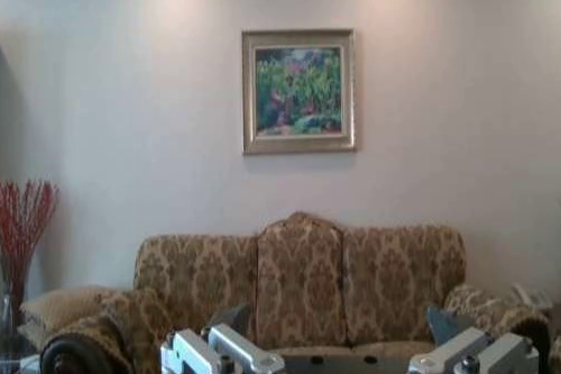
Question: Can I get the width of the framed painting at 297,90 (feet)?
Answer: 2.7 ft

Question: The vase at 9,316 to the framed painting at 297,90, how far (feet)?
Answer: 7.2 ft

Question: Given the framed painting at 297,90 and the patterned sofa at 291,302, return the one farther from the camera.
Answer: the framed painting

